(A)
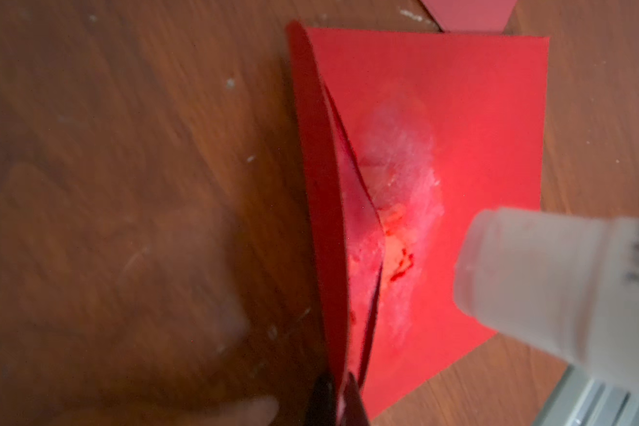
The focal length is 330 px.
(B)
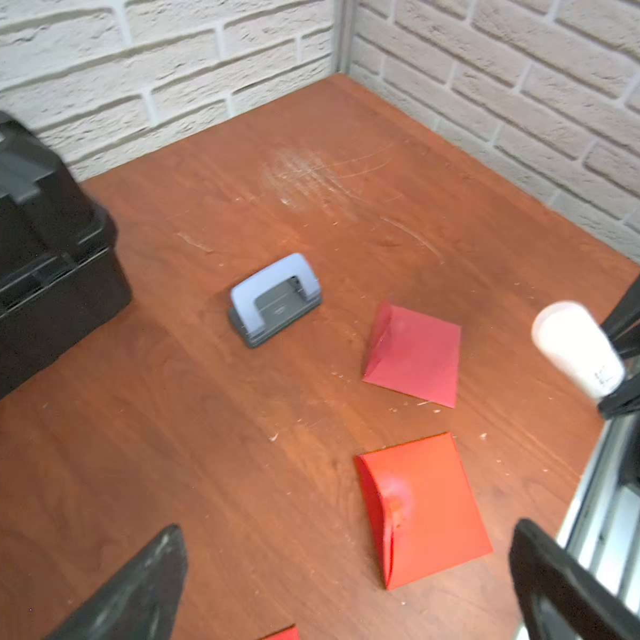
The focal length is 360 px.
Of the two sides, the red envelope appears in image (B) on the right.
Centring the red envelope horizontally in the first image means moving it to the left.
